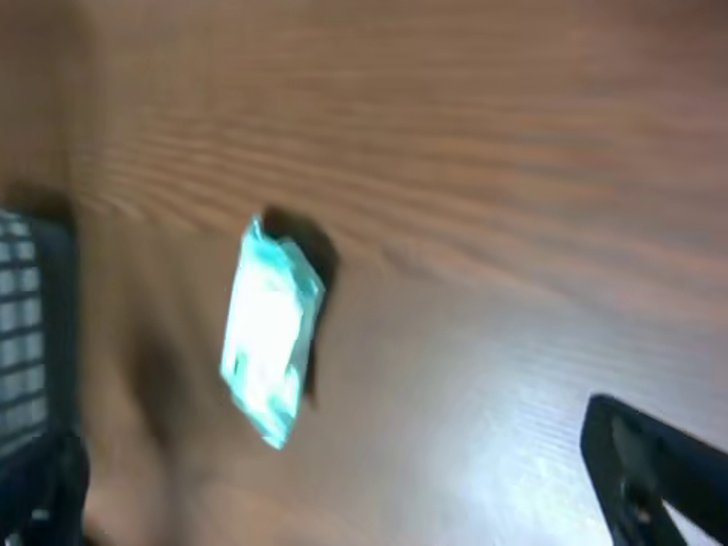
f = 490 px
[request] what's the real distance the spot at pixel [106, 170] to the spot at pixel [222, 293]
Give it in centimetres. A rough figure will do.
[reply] 19
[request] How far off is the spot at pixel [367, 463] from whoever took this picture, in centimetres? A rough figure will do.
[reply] 30
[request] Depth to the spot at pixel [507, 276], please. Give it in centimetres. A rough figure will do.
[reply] 24
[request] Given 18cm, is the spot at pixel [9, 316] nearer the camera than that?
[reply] No
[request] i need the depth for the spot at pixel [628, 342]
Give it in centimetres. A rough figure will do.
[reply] 21
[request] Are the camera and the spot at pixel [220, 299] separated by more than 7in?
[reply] Yes
